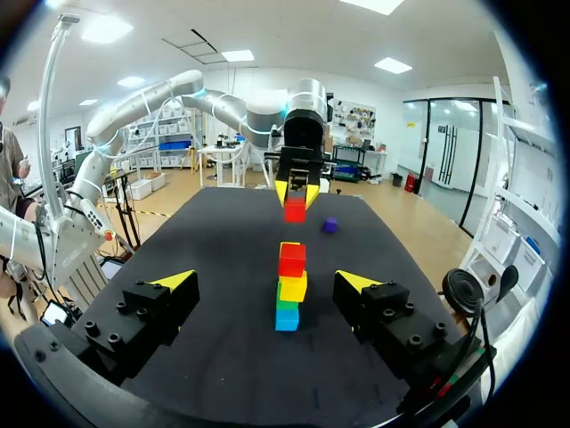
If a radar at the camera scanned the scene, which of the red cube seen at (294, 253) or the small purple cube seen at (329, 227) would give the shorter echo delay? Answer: the red cube
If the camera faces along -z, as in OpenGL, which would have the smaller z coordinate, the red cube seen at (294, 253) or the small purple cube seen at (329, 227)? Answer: the small purple cube
